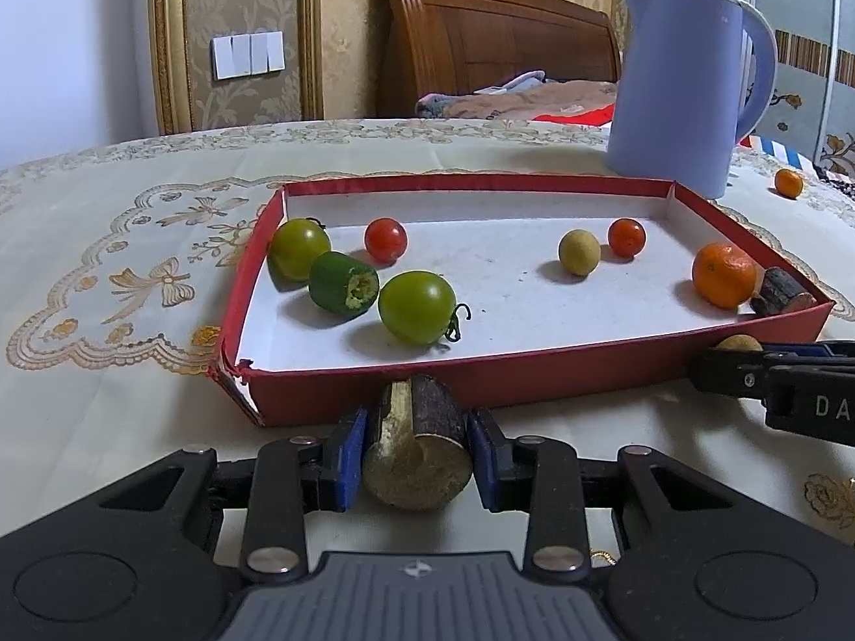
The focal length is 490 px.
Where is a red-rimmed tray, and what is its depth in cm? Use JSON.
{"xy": [542, 335], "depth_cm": 23.6}
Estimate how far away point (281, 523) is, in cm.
7.0
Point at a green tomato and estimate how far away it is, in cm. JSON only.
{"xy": [296, 244], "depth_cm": 25.6}
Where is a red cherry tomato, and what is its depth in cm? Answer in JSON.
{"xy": [383, 238], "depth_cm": 28.3}
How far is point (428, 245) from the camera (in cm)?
31.5
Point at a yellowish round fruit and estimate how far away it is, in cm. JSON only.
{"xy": [578, 250], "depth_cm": 27.4}
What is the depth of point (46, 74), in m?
0.633
